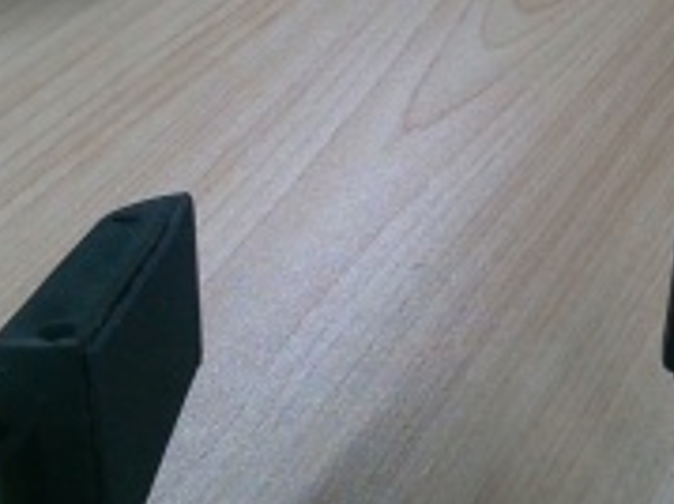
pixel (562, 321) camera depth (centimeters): 14.0
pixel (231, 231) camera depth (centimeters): 15.5
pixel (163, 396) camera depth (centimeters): 8.7
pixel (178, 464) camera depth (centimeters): 13.0
